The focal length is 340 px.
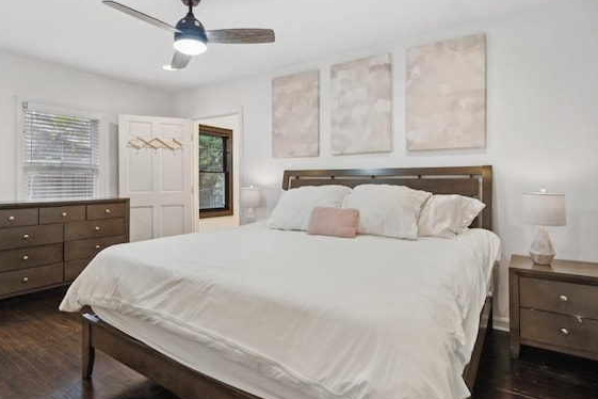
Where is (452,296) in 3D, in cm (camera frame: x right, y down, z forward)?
(60, 38, 138)

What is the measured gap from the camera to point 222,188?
633 centimetres

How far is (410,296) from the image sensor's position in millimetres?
1262

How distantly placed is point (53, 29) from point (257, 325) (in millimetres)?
3322

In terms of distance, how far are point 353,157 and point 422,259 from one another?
6.44ft

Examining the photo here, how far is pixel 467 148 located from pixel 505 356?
5.36 ft

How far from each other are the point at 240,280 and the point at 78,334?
2046mm

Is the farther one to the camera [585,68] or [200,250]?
[585,68]

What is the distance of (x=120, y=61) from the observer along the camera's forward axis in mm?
3821

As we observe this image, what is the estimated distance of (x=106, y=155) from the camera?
444 centimetres

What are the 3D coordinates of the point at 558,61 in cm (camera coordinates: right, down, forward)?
(197, -105, 270)

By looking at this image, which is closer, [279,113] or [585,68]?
[585,68]

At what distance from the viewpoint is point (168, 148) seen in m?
4.75

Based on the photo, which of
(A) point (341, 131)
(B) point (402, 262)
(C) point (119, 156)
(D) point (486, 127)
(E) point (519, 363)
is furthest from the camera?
(C) point (119, 156)

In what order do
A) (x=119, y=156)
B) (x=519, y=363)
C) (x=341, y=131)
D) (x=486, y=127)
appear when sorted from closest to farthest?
(x=519, y=363), (x=486, y=127), (x=341, y=131), (x=119, y=156)

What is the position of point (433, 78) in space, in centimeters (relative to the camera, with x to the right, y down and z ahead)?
(120, -109, 313)

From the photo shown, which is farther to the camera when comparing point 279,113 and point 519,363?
point 279,113

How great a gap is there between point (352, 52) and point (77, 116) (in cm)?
338

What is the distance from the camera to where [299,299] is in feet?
4.19

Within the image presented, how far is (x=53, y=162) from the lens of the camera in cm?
394

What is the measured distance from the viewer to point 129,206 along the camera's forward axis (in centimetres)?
414

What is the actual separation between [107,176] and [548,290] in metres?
4.79

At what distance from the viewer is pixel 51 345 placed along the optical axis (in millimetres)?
2466
